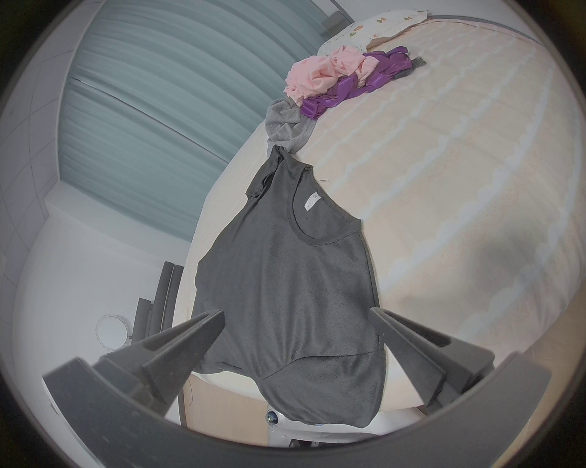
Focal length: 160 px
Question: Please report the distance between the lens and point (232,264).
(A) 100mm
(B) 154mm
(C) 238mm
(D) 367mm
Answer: (D) 367mm

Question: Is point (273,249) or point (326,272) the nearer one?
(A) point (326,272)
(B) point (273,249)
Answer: (A) point (326,272)

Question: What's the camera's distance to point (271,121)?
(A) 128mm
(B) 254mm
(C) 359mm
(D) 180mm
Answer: (C) 359mm

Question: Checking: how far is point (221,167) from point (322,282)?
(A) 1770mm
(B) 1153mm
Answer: (A) 1770mm

